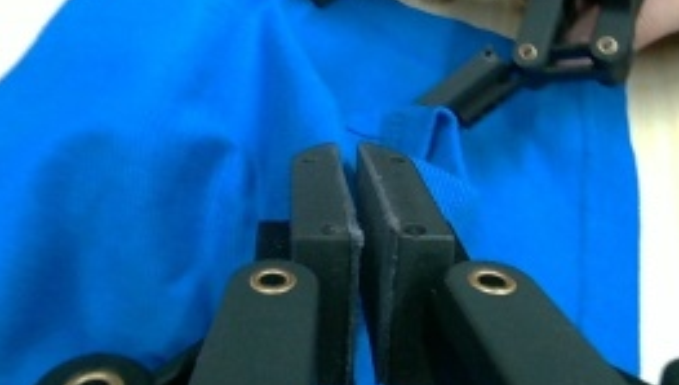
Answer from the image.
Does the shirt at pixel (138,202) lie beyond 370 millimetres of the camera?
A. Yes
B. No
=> B. No
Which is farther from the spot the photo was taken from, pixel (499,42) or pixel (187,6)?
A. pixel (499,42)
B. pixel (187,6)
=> A. pixel (499,42)
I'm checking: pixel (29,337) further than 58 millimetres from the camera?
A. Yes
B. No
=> A. Yes
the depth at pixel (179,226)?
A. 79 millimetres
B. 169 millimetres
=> B. 169 millimetres
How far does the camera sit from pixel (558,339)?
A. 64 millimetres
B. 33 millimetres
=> A. 64 millimetres
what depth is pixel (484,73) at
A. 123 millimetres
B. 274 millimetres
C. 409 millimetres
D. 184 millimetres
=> D. 184 millimetres
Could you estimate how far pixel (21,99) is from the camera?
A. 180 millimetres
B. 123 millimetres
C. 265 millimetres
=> A. 180 millimetres
